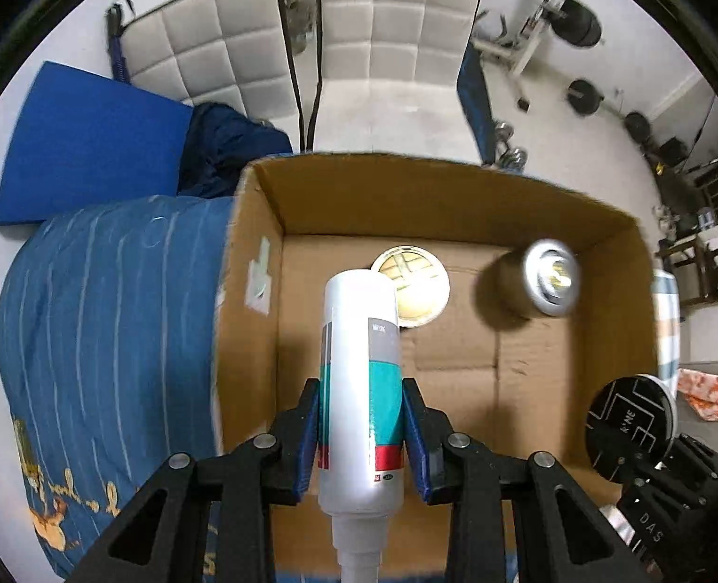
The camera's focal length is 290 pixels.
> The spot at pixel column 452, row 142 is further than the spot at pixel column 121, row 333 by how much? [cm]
41.4
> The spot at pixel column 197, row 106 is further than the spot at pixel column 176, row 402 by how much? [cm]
28.0
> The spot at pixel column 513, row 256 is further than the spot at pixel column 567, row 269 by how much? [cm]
3.3
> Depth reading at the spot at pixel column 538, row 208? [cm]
18.0
